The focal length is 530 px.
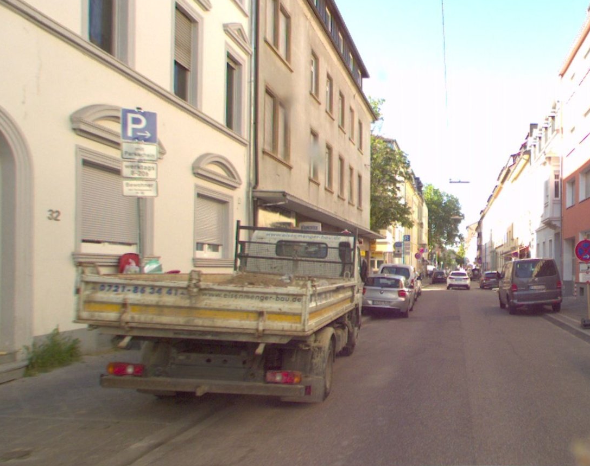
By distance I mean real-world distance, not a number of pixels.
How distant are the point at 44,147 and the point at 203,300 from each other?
16.5 ft

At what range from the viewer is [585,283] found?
813 inches

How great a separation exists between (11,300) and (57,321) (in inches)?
33.6

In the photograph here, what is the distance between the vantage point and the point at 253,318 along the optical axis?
5237 mm

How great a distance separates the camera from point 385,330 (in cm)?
1369

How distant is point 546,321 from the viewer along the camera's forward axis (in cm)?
1454

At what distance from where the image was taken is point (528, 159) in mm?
39315

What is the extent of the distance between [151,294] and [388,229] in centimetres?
4352

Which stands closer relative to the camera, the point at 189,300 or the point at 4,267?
the point at 189,300

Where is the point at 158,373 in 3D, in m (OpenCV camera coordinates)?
(-1.36, 1.53, 6.44)

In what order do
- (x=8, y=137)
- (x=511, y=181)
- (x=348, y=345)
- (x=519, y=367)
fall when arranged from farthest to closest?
(x=511, y=181) > (x=348, y=345) > (x=8, y=137) > (x=519, y=367)

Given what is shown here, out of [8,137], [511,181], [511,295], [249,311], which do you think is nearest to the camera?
[249,311]

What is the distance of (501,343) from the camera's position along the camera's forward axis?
10.3m

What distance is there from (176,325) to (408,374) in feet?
12.2

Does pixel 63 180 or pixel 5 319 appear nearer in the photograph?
pixel 5 319

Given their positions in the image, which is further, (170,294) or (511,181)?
(511,181)

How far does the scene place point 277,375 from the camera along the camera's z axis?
5.51 m

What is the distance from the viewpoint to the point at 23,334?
28.5ft

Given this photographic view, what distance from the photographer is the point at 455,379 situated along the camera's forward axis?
6.88 m

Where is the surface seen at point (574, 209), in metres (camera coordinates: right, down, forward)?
(13.37, -1.27, 22.89)

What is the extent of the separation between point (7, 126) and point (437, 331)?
9196 mm

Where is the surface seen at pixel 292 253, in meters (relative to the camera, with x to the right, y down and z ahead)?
(0.07, 0.35, 9.31)

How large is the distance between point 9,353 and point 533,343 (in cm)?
876
